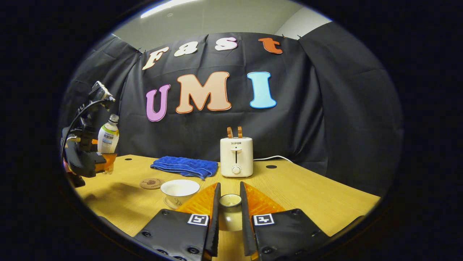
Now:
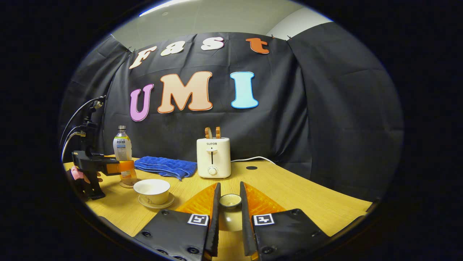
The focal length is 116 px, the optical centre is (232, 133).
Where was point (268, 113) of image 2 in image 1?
[286, 112]
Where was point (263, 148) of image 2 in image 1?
[282, 147]
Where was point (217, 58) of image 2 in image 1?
[232, 58]
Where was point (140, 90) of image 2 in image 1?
[156, 90]
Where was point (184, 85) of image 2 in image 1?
[202, 85]
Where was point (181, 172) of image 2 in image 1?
[203, 171]
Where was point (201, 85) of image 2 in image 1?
[219, 85]
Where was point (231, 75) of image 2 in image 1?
[248, 75]
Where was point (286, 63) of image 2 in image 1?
[300, 63]
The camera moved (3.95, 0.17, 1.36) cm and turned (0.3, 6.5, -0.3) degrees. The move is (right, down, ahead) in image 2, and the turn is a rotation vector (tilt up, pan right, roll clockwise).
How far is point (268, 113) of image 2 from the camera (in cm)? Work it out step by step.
Match in image 1: (286, 112)
Lens distortion: too large to triangulate
Estimated depth ≈ 67.9 cm
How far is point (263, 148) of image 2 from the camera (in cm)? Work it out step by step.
Match in image 1: (282, 147)
Lens distortion: small
Corrected for the turn = (282, 147) rotated by (-0.3, -6.5, 0.3) degrees = (267, 147)
Shift in x = 267 - 263 = 4 px, too small to triangulate
Estimated depth ≈ 69.6 cm
